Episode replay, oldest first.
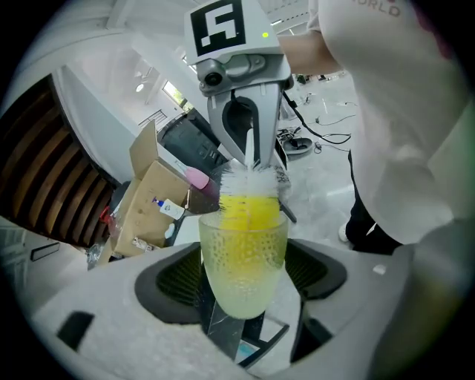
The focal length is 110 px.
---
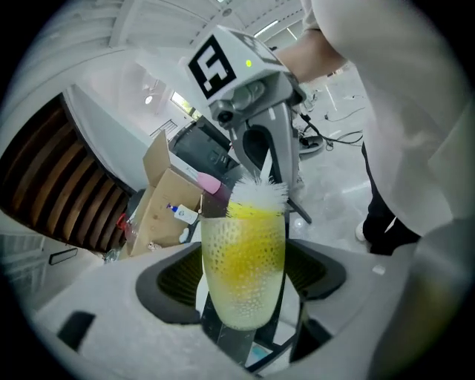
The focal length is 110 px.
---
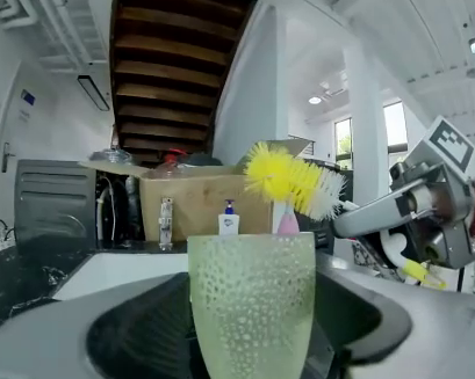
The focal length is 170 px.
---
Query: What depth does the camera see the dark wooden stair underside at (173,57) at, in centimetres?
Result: 156cm
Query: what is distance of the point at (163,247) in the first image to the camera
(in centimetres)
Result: 51cm
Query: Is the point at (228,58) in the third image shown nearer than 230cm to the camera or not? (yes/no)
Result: Yes
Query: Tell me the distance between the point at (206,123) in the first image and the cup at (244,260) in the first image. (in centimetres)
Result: 165cm
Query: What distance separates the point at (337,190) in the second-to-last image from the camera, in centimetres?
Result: 89cm
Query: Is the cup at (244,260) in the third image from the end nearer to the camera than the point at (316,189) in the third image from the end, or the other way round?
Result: The cup at (244,260) in the third image from the end
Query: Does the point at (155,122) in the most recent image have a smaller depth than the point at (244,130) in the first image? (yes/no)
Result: No
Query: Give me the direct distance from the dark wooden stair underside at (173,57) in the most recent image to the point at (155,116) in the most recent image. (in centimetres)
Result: 76cm
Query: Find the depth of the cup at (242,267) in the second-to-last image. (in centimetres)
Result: 8cm
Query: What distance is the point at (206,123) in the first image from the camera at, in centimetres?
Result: 136cm
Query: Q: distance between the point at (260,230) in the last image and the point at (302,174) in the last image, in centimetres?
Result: 62cm
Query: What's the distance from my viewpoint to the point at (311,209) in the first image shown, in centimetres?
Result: 96cm
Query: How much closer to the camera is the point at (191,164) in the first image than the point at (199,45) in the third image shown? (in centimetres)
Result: 41cm
